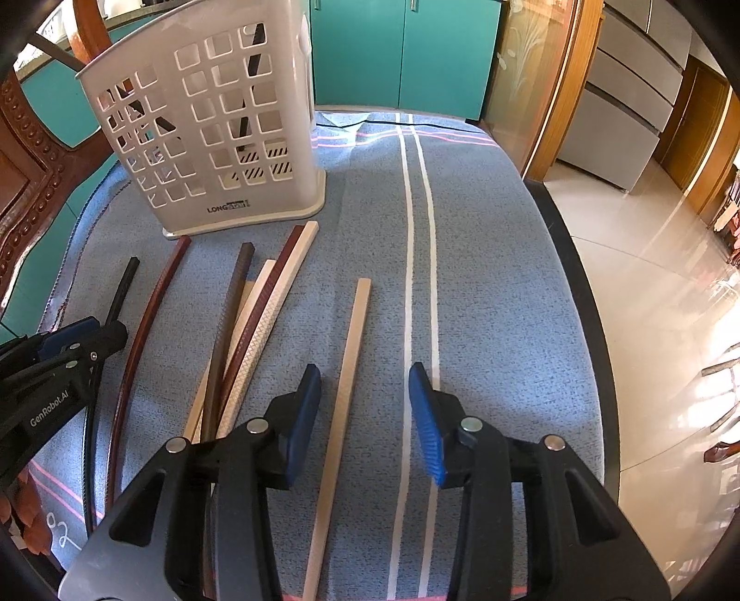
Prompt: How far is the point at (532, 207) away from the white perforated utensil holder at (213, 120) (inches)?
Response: Approx. 8 inches.

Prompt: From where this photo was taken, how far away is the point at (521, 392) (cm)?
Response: Approx. 11 centimetres.

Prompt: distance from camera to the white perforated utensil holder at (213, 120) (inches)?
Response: Approx. 4 inches.

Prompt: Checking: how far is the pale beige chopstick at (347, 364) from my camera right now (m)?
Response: Approx. 0.12 metres.

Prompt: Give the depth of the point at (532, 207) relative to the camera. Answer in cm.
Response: Approx. 17 centimetres.

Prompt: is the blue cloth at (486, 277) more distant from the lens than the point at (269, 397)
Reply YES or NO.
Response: YES.

